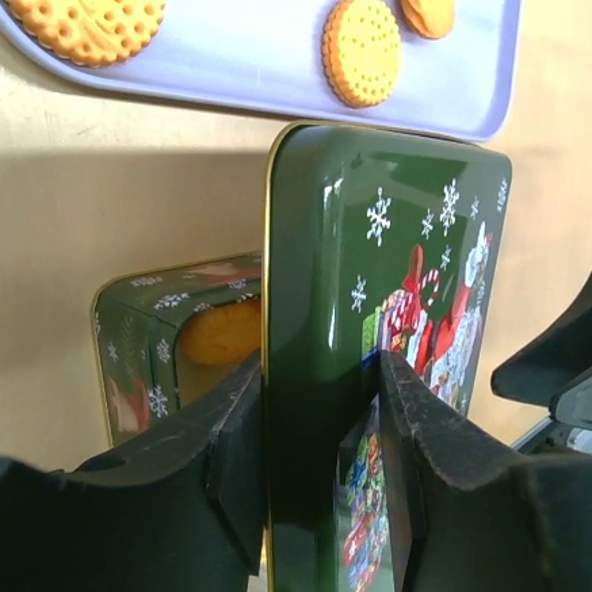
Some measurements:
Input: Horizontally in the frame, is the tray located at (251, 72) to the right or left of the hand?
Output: Left.
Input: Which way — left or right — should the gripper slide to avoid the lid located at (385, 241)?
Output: Left.
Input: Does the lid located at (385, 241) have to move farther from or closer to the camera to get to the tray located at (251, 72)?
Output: Farther.
